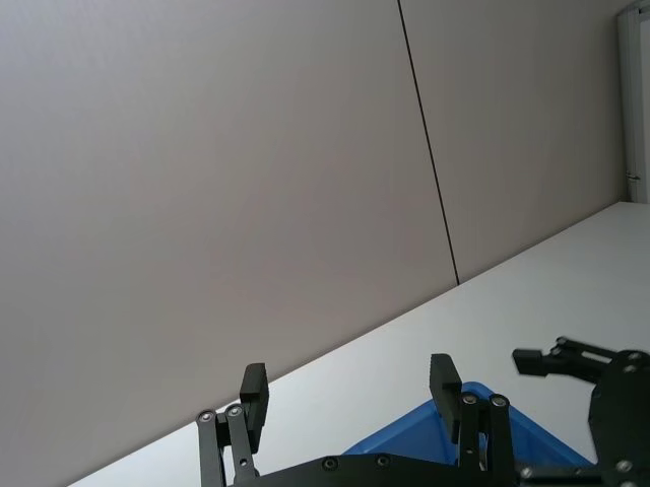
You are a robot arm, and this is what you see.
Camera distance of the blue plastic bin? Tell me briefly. It's 13.3 inches away.
